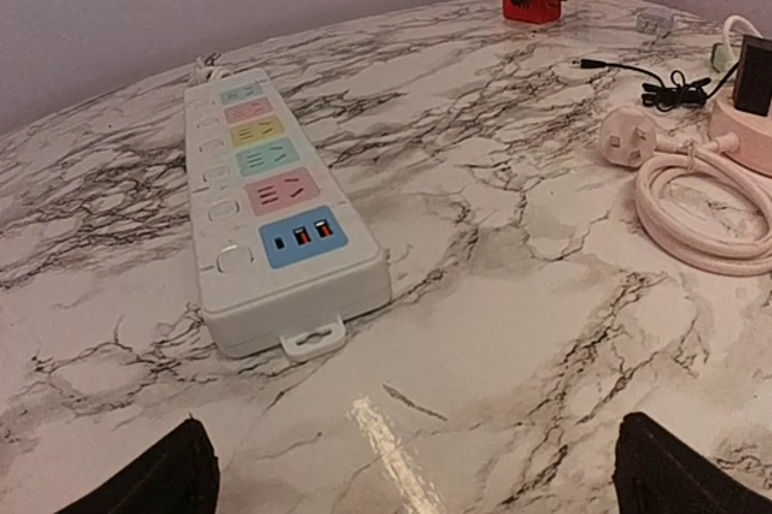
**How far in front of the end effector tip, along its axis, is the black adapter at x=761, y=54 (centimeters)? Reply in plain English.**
Only counting the approach direction, the black adapter at x=761, y=54 is forward of the fingertip plane by 20.7 cm.

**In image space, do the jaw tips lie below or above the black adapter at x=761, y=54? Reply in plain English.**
The jaw tips appear below the black adapter at x=761, y=54 in the picture.

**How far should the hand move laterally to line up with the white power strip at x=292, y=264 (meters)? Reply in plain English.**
Seen from the wrist camera, the white power strip at x=292, y=264 is offset from the fingertips by 0.049 m left.

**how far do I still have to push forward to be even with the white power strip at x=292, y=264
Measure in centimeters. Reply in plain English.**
Along the tool axis, the white power strip at x=292, y=264 sits beyond the tool tip by 9.9 cm.

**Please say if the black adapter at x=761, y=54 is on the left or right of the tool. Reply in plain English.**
With respect to the fingers, the black adapter at x=761, y=54 is located on the right.

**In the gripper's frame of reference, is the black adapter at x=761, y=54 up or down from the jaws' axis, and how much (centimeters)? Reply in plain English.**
The gripper's vertical error to the black adapter at x=761, y=54, expressed in its own frame, is 7.3 cm up.

